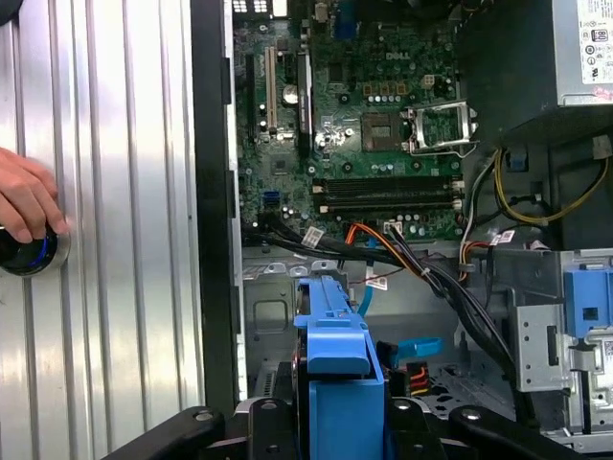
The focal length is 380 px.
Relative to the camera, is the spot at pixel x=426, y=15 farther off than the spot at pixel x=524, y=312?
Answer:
yes
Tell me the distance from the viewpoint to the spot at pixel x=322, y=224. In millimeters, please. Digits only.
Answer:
409
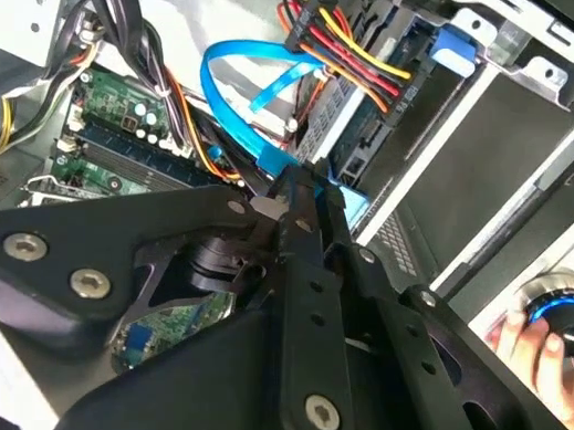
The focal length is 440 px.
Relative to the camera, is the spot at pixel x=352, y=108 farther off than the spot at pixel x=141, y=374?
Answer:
yes
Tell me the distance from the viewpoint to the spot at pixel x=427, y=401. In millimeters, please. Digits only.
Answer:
74
